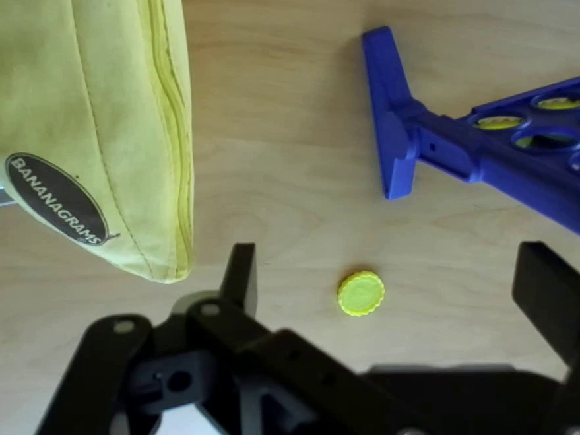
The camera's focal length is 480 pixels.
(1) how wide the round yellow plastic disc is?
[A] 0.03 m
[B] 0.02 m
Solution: A
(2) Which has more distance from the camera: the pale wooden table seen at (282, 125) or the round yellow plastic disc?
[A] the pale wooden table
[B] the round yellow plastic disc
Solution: B
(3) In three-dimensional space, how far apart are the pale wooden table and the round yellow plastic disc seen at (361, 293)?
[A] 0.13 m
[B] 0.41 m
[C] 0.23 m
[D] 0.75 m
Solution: A
